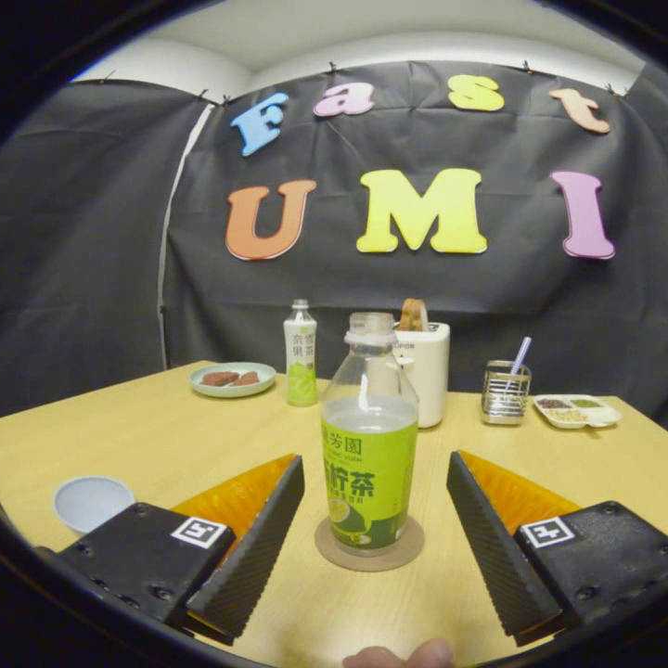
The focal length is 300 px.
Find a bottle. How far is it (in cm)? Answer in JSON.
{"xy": [368, 397], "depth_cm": 16.1}
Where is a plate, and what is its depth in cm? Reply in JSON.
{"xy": [241, 367], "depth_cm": 67.5}
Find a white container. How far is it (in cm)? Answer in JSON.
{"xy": [422, 346], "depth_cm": 40.9}
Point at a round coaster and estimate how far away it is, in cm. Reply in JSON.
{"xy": [390, 558], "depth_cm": 16.9}
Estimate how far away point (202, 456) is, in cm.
29.7
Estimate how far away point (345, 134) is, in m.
0.706
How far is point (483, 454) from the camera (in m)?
0.348
